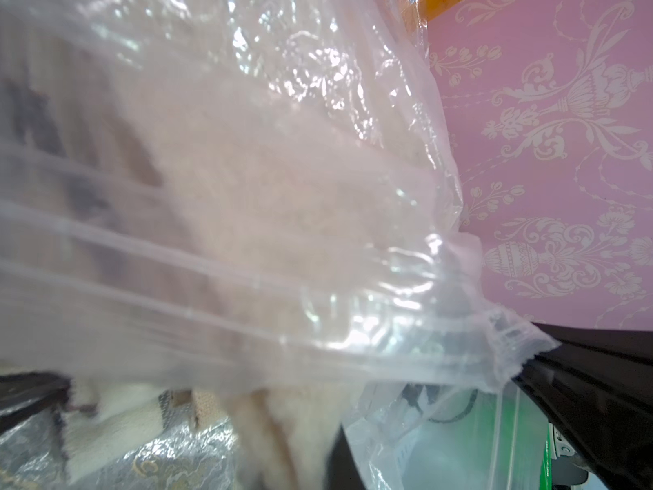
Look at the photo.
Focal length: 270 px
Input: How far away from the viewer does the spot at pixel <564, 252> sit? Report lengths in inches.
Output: 24.0 in.
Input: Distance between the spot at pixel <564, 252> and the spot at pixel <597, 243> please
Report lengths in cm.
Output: 5.0 cm.
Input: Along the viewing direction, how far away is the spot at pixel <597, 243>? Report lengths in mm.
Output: 577 mm.
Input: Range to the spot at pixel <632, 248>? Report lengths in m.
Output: 0.553 m.
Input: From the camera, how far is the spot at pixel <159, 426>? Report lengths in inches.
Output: 6.0 in.
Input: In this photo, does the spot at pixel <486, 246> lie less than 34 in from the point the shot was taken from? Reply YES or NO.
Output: YES.
